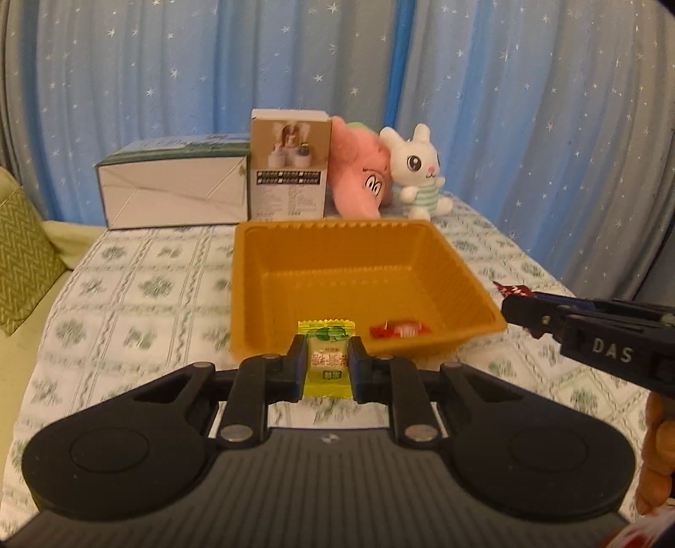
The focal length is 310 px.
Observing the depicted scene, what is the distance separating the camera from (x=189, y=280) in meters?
0.392

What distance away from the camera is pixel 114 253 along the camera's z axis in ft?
1.372

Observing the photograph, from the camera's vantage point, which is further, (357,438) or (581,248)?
(581,248)

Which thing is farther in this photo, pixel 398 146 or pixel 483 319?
pixel 398 146

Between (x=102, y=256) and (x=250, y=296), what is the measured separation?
296mm

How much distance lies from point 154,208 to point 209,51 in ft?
1.622

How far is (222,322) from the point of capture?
0.341m

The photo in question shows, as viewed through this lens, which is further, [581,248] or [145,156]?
[581,248]

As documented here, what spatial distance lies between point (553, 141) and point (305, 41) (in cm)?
73.9

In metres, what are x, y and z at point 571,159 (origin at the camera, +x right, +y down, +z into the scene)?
(0.766, -0.340, 0.737)

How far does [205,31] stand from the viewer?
599 millimetres

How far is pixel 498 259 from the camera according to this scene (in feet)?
1.690

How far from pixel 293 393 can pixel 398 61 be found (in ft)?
2.474

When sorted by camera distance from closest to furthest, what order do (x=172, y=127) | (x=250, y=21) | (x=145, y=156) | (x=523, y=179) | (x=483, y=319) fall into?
(x=483, y=319)
(x=145, y=156)
(x=250, y=21)
(x=172, y=127)
(x=523, y=179)

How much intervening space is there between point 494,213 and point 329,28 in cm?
71.5

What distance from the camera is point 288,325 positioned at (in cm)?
34.8

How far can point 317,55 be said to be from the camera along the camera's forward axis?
0.645 meters

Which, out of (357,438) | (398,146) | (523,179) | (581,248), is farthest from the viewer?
(581,248)

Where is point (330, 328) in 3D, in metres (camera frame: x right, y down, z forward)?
(0.000, 0.030, 0.151)

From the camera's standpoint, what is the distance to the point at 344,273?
43.2cm

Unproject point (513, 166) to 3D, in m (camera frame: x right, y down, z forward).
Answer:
(0.546, -0.297, 0.787)

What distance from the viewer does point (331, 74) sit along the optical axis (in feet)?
2.192

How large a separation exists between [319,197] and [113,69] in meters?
0.780
